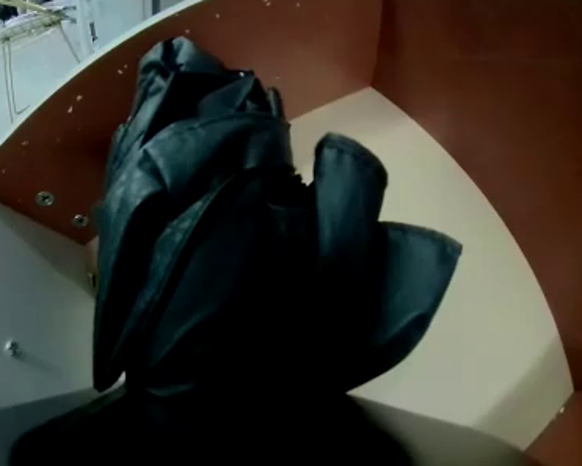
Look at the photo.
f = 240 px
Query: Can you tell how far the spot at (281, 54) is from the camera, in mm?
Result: 124
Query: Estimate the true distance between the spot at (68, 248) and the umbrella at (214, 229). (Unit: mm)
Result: 131
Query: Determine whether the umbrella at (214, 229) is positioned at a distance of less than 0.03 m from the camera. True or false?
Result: False.
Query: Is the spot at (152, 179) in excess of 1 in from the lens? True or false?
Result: True.
